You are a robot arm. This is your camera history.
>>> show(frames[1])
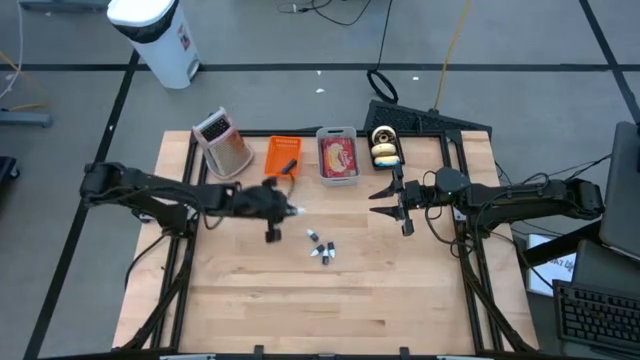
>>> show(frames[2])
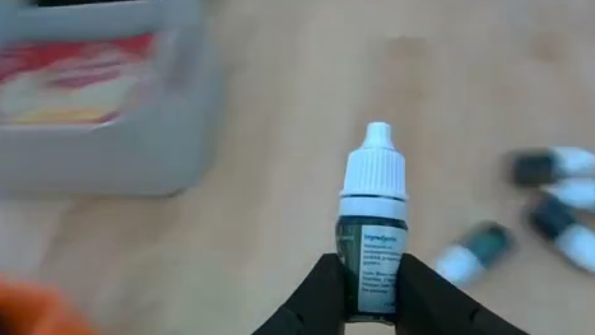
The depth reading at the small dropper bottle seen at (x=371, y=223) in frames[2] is 9 cm.
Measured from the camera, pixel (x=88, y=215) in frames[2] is 29 cm away.
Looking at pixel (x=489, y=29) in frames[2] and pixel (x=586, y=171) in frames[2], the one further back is pixel (x=489, y=29) in frames[2].
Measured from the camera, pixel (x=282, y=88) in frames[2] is 32 cm away.
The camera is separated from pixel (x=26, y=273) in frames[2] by 27 cm.
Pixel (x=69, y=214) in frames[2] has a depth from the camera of 29 cm.
